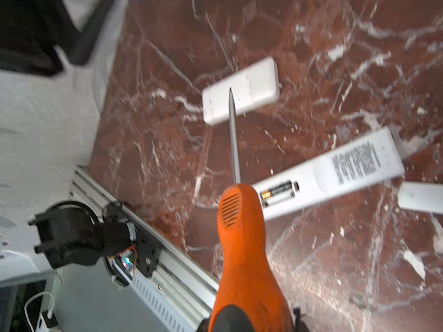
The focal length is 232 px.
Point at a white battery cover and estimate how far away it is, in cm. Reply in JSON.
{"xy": [438, 200], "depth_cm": 22.1}
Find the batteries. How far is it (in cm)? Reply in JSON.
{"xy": [279, 193], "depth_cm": 29.8}
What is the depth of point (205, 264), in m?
0.381
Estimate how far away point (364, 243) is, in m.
0.259
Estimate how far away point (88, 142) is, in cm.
65.0
